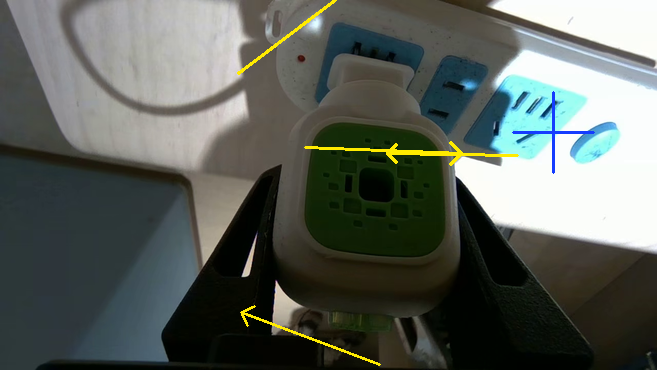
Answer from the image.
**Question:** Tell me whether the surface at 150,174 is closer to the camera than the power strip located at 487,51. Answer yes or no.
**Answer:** No

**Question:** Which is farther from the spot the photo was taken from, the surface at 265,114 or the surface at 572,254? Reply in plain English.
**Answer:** The surface at 572,254 is the farther one.

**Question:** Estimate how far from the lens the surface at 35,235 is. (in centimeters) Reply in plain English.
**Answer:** The camera is 98.5cm from the surface at 35,235.

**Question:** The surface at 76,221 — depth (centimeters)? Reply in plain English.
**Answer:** Maybe 104.3cm.

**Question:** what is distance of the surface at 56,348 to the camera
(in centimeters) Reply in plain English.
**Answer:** I'd say 77.0cm.

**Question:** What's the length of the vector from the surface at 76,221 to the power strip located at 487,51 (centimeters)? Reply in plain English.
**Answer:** Estimated: 124.9cm.

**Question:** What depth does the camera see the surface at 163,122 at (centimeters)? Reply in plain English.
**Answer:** It's about 20.7cm away.

